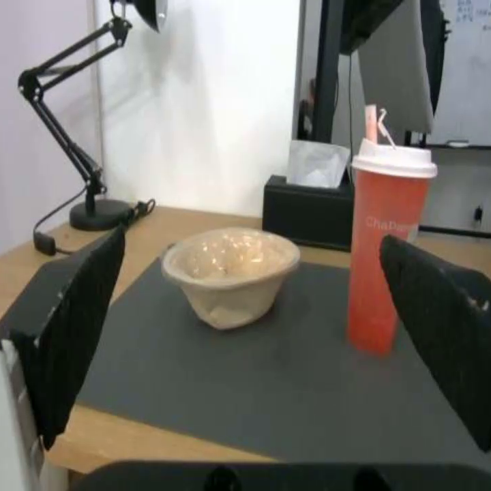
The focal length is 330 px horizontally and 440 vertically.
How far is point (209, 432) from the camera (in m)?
0.301
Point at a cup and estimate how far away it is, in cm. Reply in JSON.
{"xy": [393, 174], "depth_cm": 34.1}
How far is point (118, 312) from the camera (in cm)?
46.6
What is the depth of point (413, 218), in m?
0.355
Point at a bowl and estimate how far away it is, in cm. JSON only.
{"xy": [227, 292], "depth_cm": 39.4}
